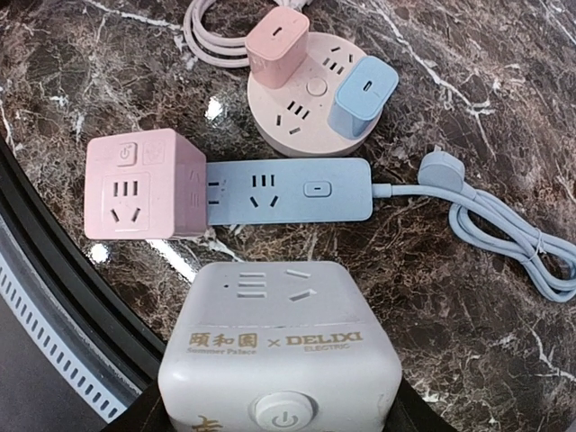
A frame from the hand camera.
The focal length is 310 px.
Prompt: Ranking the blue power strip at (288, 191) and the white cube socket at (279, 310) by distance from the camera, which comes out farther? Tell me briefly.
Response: The blue power strip, it's more distant.

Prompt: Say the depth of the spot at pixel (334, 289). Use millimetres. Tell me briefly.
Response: Close to 88 mm.

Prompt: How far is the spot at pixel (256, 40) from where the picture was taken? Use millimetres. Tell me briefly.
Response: Looks like 167 mm.

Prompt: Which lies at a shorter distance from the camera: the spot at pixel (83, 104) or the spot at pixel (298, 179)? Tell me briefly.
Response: That's the spot at pixel (298, 179).

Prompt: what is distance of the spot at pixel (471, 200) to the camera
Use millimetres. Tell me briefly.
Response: Estimated at 200 mm.

